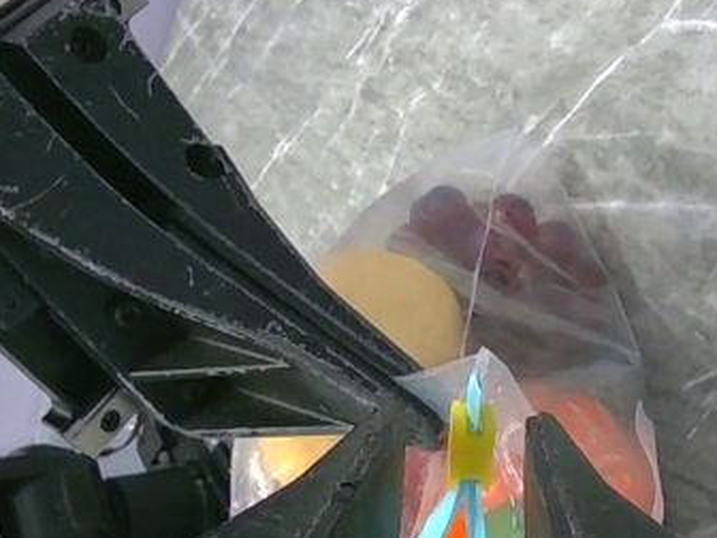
Could you figure out which of the point at x=237, y=48 and the point at x=468, y=58 is farther away? -> the point at x=237, y=48
Less than 50 centimeters between the lens and the point at x=656, y=52? (Y/N) -> Y
What's farther from the viewpoint: the point at x=622, y=227 or the point at x=165, y=470? -> the point at x=165, y=470
Pick the farther one: the point at x=340, y=37 or the point at x=20, y=274. -> the point at x=340, y=37
How far do you reckon the point at x=20, y=274 is from the point at x=468, y=58 (centimetres)? -> 27.4 centimeters
need distance the point at x=622, y=227 to the point at x=237, y=48
[centimetres] -> 34.1 centimeters
Estimate the real-world distance between the point at x=340, y=37 and the point at x=165, y=470. [centimetres] -> 31.1 centimeters
